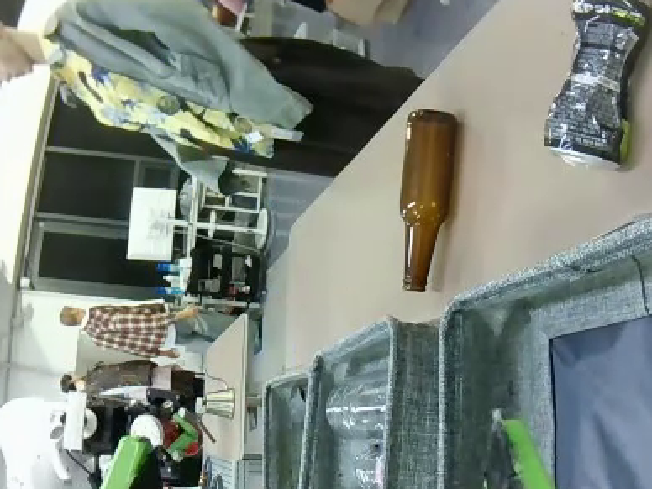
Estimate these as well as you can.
(1) Please tell me whether the point at (249,200) or the point at (622,59) is farther from the camera.
[A] the point at (622,59)
[B] the point at (249,200)
Solution: B
(2) Please tell me whether the point at (296,145) or the point at (299,412) is farther from the camera.
[A] the point at (299,412)
[B] the point at (296,145)
Solution: B
(3) Please tell me whether the point at (637,336) or the point at (315,138) is farther from the camera.
[A] the point at (315,138)
[B] the point at (637,336)
Solution: A
(4) Estimate depth: the point at (538,148).
[A] 24.7 cm
[B] 102.8 cm
[C] 50.3 cm
[D] 209.8 cm
Solution: C
(5) Taking depth into account, what's the distance between the point at (249,200) and the point at (538,148)?
[A] 1199.5 cm
[B] 444.0 cm
[C] 729.7 cm
[D] 270.1 cm
Solution: B
